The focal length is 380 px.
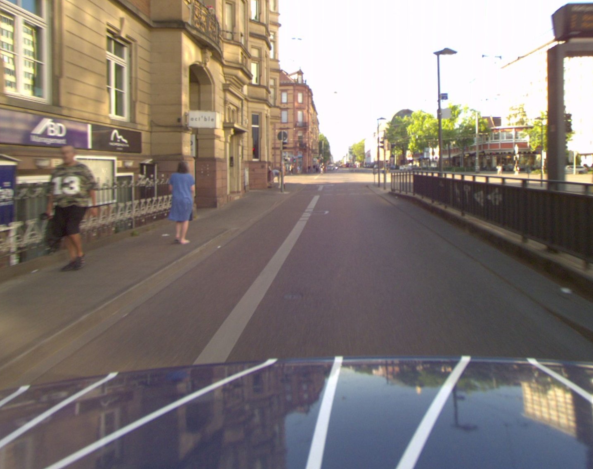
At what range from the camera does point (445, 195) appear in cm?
931

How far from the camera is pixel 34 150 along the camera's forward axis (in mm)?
7012

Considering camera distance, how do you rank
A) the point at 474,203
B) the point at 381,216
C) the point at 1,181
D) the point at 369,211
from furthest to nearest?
the point at 369,211 > the point at 381,216 > the point at 474,203 > the point at 1,181

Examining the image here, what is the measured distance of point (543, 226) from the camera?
4.67 metres

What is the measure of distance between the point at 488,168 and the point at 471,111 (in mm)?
11221

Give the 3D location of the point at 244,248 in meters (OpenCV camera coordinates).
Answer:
(-1.02, 0.25, 8.28)

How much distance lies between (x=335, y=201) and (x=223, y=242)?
898 cm

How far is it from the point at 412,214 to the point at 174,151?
725 cm

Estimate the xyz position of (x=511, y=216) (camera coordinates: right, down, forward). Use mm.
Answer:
(3466, -267, 5680)

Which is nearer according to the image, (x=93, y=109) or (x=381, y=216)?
(x=93, y=109)

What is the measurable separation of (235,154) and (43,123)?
1000 cm

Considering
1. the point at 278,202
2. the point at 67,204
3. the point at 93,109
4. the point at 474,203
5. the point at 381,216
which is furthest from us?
the point at 278,202

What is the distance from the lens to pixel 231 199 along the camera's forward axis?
15.7 meters

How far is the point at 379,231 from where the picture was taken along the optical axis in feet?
29.8

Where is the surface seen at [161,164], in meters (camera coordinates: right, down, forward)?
(-3.73, -2.03, 10.94)

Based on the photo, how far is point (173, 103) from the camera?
1061 cm

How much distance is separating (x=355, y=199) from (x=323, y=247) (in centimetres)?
993

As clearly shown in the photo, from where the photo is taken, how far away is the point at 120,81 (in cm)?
979

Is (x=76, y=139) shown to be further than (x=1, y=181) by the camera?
Yes

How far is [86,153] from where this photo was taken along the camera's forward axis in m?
8.32

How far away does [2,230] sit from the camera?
6364 millimetres

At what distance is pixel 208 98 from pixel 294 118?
56.4 metres

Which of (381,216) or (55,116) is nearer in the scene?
(55,116)
